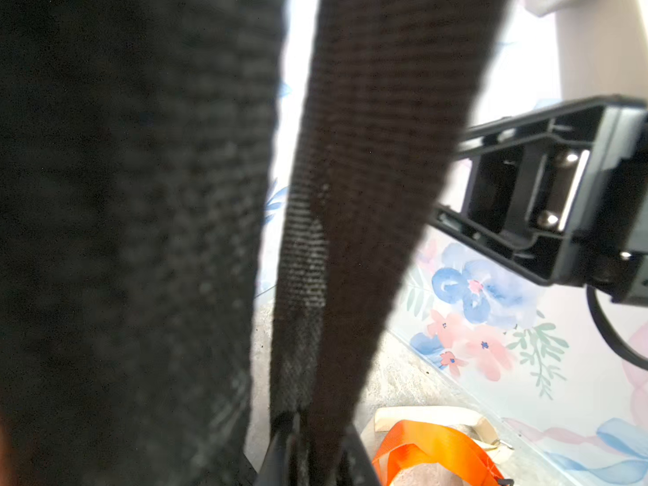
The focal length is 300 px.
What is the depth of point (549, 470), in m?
0.42
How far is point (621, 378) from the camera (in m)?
0.40
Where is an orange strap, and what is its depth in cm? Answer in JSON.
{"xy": [417, 443], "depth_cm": 33.5}
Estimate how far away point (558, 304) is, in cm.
41.7
